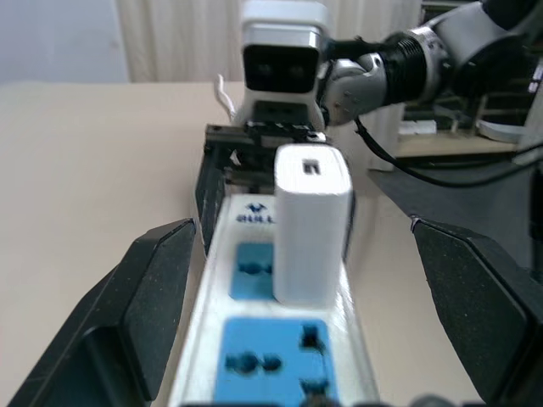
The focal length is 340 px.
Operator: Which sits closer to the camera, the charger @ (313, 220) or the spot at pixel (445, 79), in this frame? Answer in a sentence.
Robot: For the charger @ (313, 220) versus the spot at pixel (445, 79), closer to the camera is the charger @ (313, 220).
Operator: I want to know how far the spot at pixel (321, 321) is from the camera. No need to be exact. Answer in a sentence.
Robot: The distance from the camera to the spot at pixel (321, 321) comes out to 12 cm.
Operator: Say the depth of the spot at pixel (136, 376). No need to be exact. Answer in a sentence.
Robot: In camera coordinates, the spot at pixel (136, 376) has a depth of 7 cm.
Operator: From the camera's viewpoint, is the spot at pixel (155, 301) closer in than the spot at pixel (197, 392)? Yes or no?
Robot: yes
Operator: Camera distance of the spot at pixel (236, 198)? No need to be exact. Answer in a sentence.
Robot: The distance from the camera to the spot at pixel (236, 198) is 18 cm.
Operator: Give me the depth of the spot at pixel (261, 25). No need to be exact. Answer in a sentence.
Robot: Relative to the camera, the spot at pixel (261, 25) sits at a depth of 17 cm.
